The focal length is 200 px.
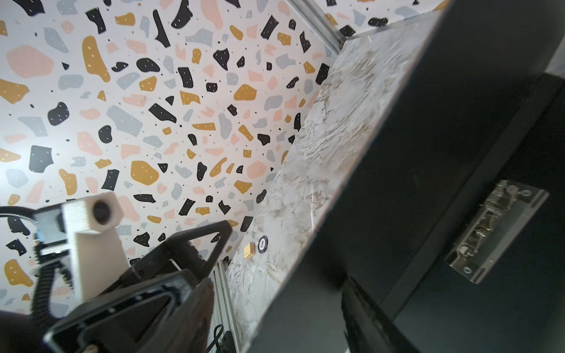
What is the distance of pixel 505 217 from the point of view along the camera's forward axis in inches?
7.32

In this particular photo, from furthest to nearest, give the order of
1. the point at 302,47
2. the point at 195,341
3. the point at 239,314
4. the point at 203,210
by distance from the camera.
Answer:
the point at 203,210 → the point at 302,47 → the point at 239,314 → the point at 195,341

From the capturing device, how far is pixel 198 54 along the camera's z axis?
46.2 centimetres

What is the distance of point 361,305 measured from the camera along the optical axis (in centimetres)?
7.4

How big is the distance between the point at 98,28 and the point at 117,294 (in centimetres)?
49.7

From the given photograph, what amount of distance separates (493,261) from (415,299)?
8.1 cm

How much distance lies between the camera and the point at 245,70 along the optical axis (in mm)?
509

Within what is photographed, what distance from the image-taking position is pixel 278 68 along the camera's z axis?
0.54 metres

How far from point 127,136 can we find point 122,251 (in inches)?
14.36

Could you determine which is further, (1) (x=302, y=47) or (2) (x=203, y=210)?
(2) (x=203, y=210)

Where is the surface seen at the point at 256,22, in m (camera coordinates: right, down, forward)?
(-0.054, -0.349, 0.482)

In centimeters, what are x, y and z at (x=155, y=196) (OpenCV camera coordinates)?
(-32.8, 5.4, 52.8)

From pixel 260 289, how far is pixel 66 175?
497mm

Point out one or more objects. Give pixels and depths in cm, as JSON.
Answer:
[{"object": "metal clip", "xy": [495, 229], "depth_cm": 18.8}]

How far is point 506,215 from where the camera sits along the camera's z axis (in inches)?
7.33

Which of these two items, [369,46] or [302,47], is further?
[302,47]

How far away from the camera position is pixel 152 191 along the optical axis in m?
0.52

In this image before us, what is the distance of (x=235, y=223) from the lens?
64.5 cm
